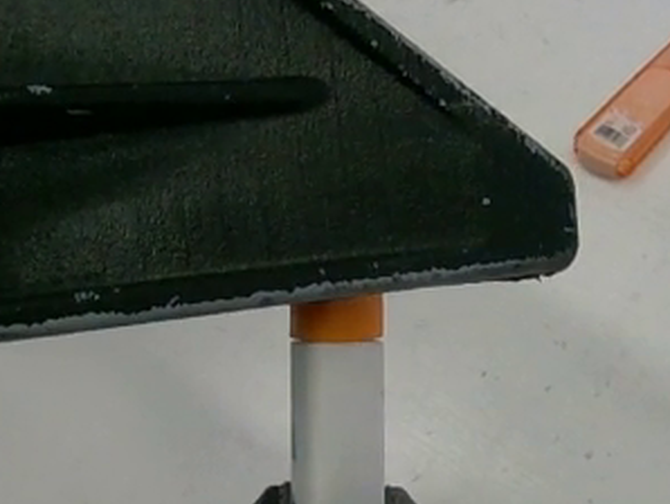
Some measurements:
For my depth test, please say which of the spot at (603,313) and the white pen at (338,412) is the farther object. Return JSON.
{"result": "spot at (603,313)"}

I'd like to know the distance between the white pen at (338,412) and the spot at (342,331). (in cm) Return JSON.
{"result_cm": 1.1}

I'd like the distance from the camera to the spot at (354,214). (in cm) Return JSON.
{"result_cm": 10.4}

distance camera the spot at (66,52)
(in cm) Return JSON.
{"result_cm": 9.9}

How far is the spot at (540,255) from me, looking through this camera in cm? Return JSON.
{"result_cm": 10.7}

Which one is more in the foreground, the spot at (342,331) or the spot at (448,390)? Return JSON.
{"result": "spot at (342,331)"}

